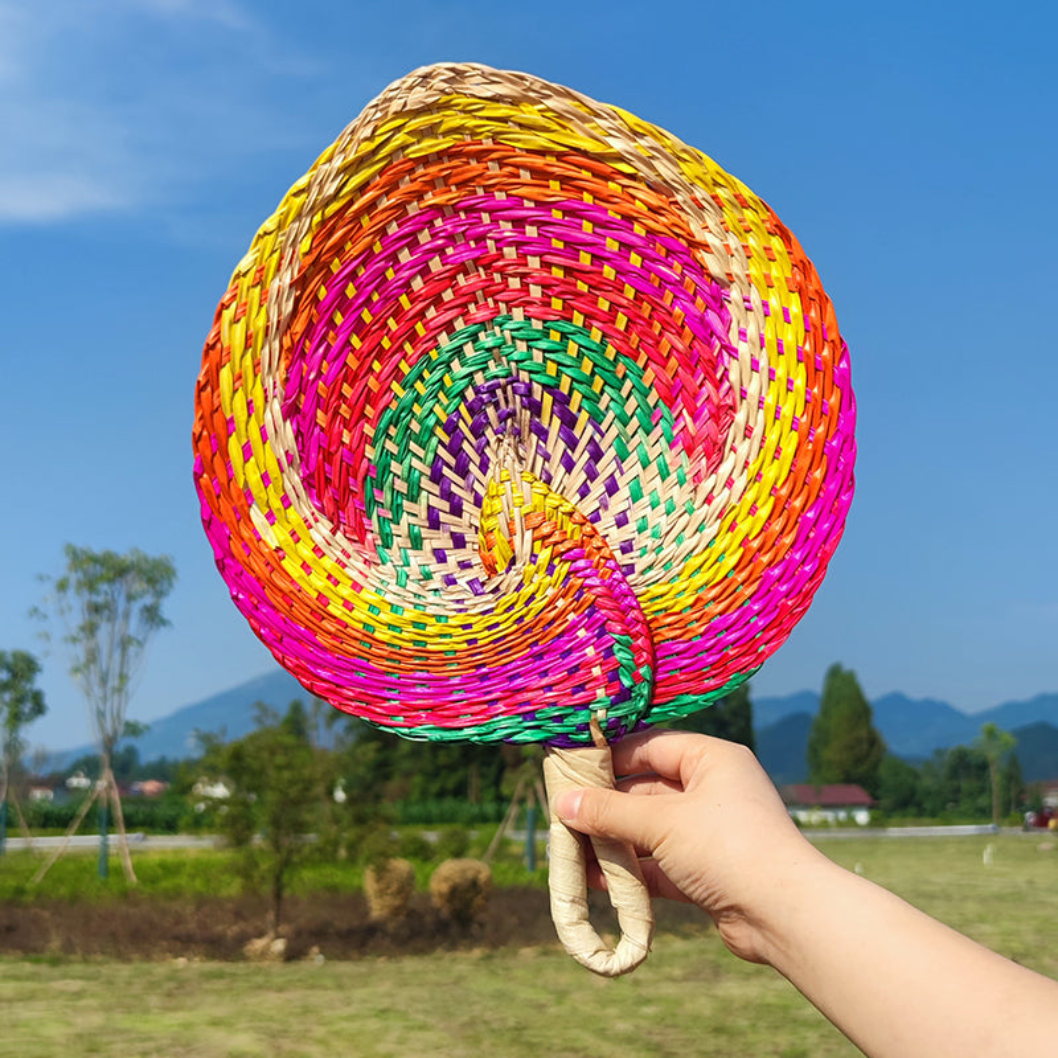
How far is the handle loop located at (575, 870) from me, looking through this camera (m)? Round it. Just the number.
0.77

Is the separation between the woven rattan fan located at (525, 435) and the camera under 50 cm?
no

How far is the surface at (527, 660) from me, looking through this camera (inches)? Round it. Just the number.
30

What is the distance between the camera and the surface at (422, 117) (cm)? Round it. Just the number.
78

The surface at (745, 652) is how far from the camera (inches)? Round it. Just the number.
31

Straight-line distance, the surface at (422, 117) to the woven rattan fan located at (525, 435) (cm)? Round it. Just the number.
15

